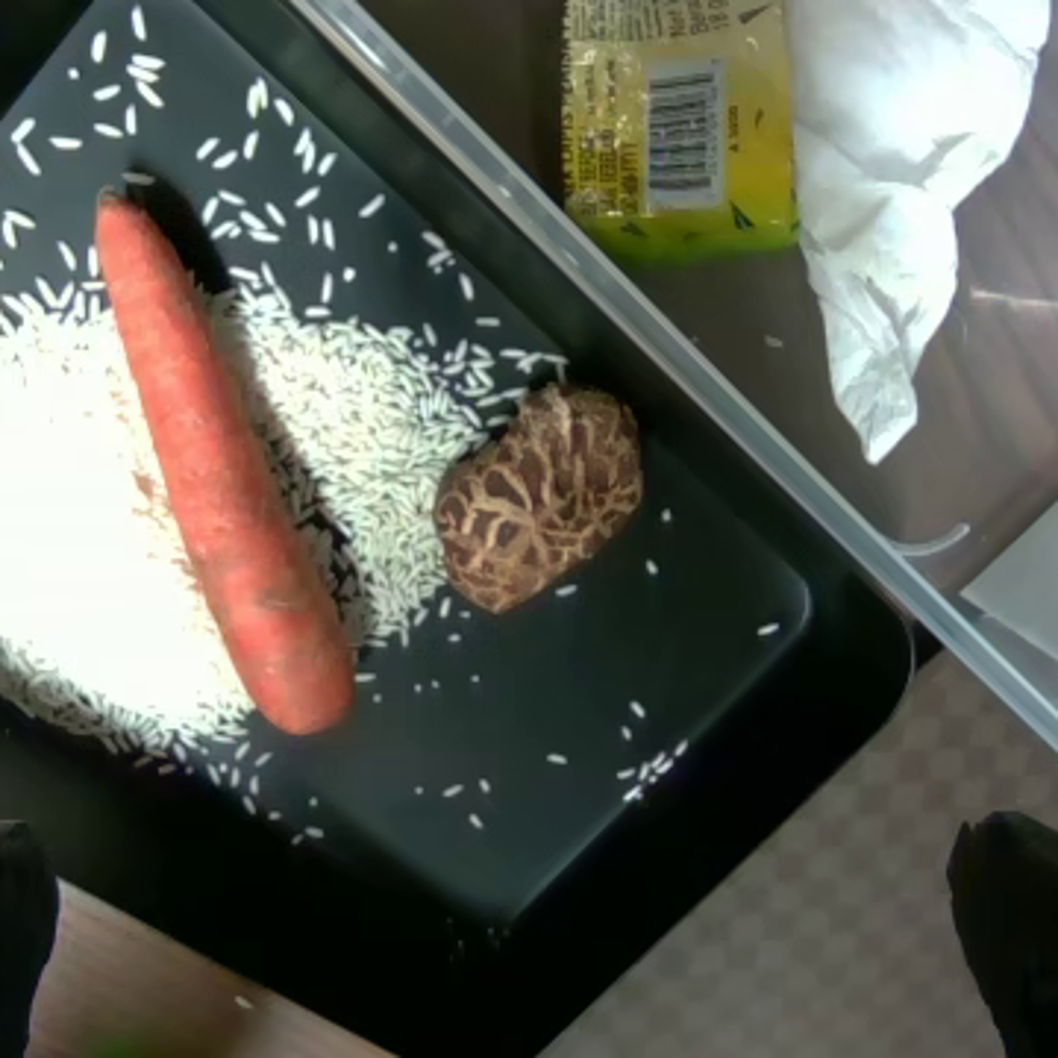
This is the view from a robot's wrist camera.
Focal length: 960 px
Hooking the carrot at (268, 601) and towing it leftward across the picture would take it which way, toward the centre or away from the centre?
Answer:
Away from the centre
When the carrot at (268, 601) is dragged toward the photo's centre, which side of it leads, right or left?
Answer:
Right
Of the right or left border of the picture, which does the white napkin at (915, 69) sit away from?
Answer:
Left
